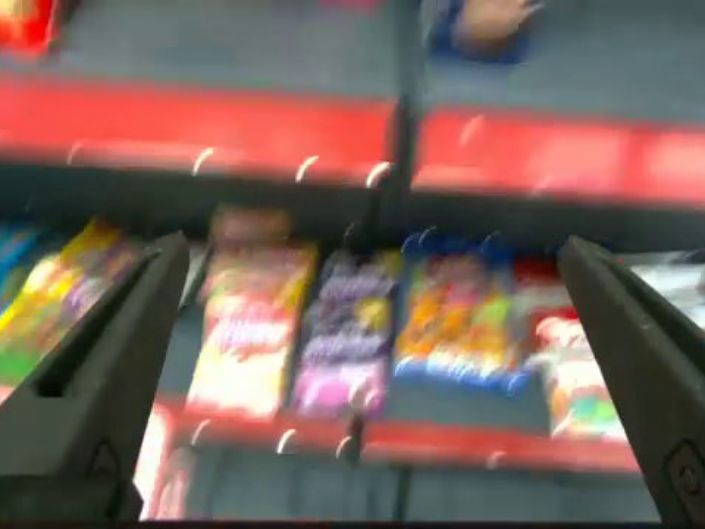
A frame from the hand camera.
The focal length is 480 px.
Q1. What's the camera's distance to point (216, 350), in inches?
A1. Approximately 23.9 inches.

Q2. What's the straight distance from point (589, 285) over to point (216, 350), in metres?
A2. They're about 0.555 metres apart.

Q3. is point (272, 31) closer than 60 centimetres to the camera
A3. yes

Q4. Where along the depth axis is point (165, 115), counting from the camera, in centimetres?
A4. Around 27.3 centimetres.

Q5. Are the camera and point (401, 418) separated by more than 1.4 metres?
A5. no

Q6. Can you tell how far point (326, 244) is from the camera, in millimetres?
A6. Depth: 755 millimetres.

